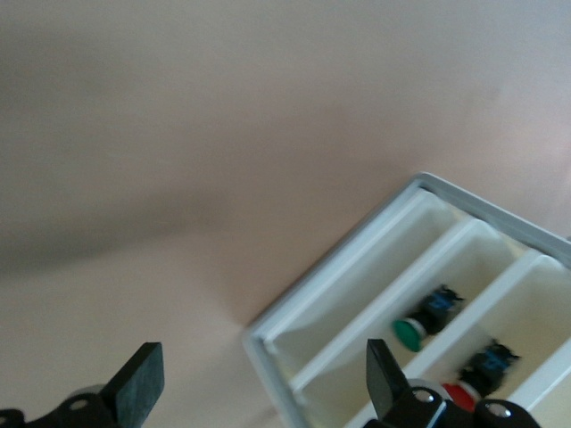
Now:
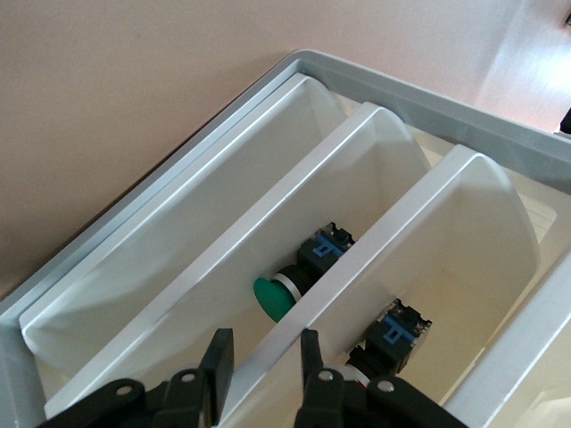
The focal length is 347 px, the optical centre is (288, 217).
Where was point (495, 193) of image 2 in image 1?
[561, 278]
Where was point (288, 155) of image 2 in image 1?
[411, 238]
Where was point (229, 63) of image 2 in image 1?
[376, 187]
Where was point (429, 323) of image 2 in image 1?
[518, 357]
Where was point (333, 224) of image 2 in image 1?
[443, 285]
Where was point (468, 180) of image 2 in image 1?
[540, 268]
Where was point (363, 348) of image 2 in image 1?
[469, 370]
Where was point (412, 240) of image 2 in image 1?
[500, 306]
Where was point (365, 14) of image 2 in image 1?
[465, 138]
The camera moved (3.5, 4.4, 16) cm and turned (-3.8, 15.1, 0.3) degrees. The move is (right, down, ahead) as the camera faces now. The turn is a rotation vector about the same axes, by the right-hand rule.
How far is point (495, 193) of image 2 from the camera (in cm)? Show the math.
Same point in image 1: (561, 278)
Lens distortion: small
Without the rotation = (561, 278) rotated by (3.8, -15.1, -0.3) degrees = (435, 246)
Parallax in x = 435 − 495 = -60 px
Pixels from centre = 435 − 288 = 147 px
Depth = (focal length × move right − pixels from centre × move ahead) ÷ parallax = (347 × 3.5 − 147 × 16) ÷ (-60) = (1214.5 − 2352) ÷ (-60) = -1137.5 ÷ (-60) = 19.0 cm
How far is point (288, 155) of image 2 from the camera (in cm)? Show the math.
Same point in image 1: (411, 238)
Lens distortion: small
Without the rotation = (411, 238) rotated by (3.8, -15.1, -0.3) degrees = (315, 214)
Parallax in y = 214 − 155 = 59 px
Pixels from centre = 214 − 217 = -3 px
Depth = (focal length × move down − pixels from centre × move ahead) ÷ parallax = (347 × 4.4 − (-3) × 16) ÷ 59 = (1526.8 − (-48)) ÷ 59 = 1574.8 ÷ 59 = 26.7 cm
